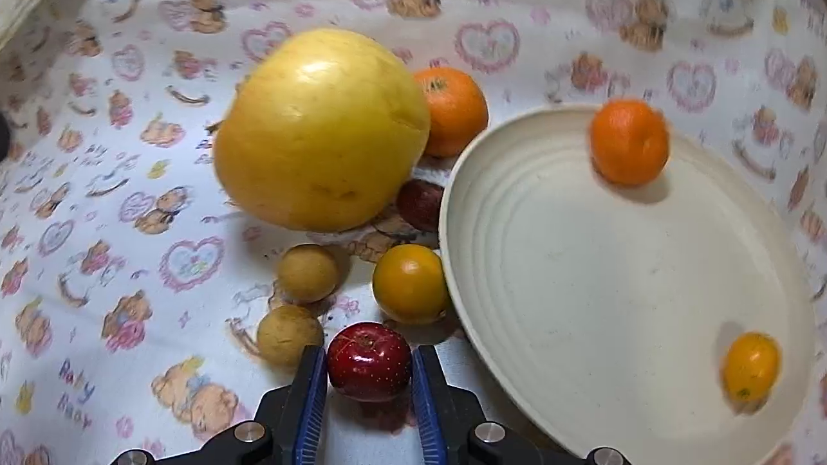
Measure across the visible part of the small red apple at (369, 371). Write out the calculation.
True size ~ 2.5 cm
Opposite edges: (369, 322), (369, 402)
Size in pixels = 402 - 322 = 80 px
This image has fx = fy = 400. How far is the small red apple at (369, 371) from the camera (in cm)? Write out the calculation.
Distance from the camera = focal length * true size / size in pixels = 400 * 2.5 / 80 = 12.5 cm
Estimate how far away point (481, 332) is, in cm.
12.8
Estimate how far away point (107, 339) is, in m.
0.157
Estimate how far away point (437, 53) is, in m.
0.201
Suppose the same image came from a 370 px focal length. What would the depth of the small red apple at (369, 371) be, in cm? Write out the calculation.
Distance from the camera = focal length * true size / size in pixels = 370 * 2.5 / 80 = 11.6 cm
